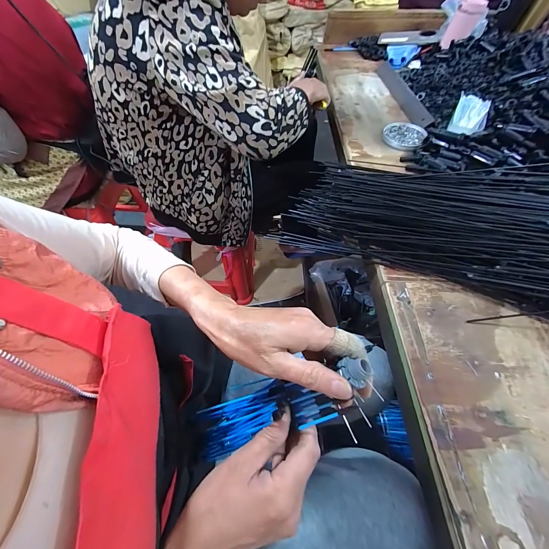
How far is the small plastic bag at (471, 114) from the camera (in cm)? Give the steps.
Opposite edges: (472, 94), (459, 134)
True span: about 9.2 cm
Span in pixels = sqrt((472 - 459)^2 + (134 - 94)^2) = 42 px
Focal length: about 270 px
Distance from the camera = focal length * true span / span in pixels = 270 * 9.2 / 42 = 59.1 cm
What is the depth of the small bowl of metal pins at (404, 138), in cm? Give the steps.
Opposite edges: (381, 136), (427, 136)
True span: about 10.1 cm
Span in pixels = 427 - 381 = 46 px
Distance from the camera = focal length * true span / span in pixels = 270 * 10.1 / 46 = 59.3 cm
